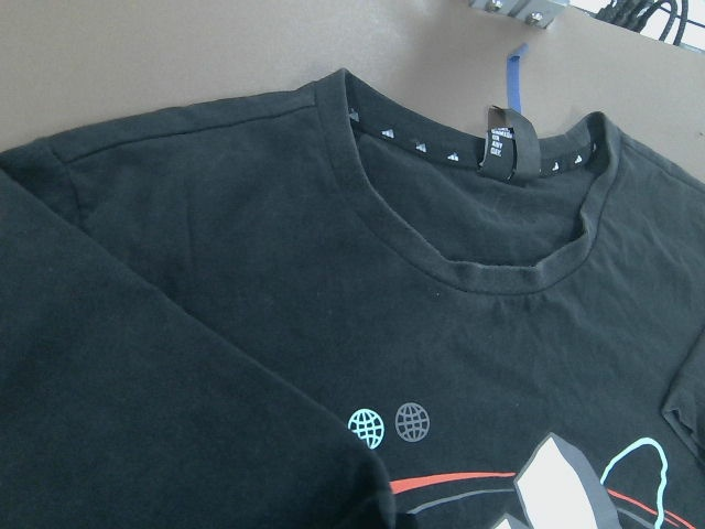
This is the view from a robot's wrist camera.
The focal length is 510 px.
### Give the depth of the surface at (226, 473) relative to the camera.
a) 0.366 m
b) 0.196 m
b)

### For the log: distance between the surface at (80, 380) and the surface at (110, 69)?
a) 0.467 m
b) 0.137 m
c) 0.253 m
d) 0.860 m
b)

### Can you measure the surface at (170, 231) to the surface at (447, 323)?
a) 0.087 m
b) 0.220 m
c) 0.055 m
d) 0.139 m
d)

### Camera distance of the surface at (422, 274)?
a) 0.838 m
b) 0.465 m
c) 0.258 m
c)

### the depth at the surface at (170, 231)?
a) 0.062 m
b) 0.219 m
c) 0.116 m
b)

